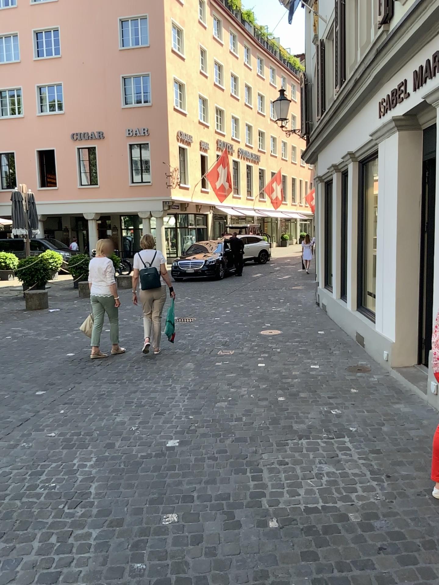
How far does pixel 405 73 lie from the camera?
476 cm

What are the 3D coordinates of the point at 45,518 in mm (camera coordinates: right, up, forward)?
(-1002, -1309, 2801)

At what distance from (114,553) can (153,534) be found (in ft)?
0.73

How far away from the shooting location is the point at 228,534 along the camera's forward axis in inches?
101

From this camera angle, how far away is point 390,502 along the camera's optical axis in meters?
2.78

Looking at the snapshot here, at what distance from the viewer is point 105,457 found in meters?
3.56

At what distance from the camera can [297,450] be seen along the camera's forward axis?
351 centimetres

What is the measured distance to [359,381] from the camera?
4.95 metres

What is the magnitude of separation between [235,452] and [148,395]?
1.61 metres

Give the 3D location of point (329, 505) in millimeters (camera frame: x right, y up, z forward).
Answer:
(621, -1224, 2787)

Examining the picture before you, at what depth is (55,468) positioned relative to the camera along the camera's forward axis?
11.2ft

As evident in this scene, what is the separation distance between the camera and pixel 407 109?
450 centimetres

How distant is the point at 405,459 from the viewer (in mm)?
3295

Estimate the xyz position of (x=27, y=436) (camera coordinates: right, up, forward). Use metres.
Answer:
(-1.58, -1.20, 4.00)
